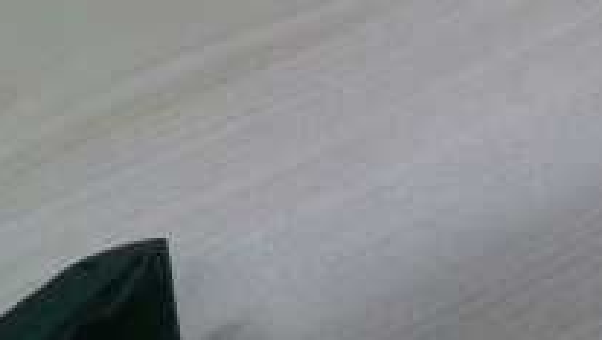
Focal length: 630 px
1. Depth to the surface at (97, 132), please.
approximately 0.134 meters
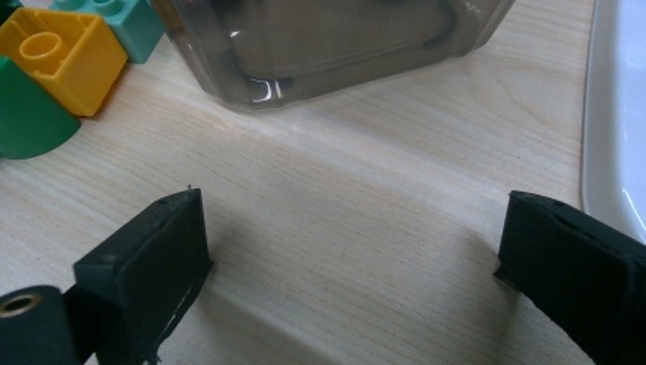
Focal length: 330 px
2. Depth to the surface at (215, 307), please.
approximately 0.092 meters
